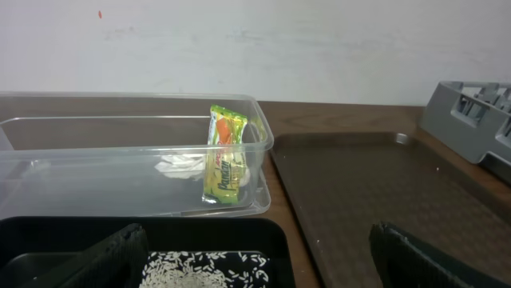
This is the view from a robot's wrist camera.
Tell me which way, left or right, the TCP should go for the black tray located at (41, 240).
left
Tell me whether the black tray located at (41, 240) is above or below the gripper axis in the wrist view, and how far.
down 11.5 cm
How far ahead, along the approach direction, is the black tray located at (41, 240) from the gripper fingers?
10.6 cm
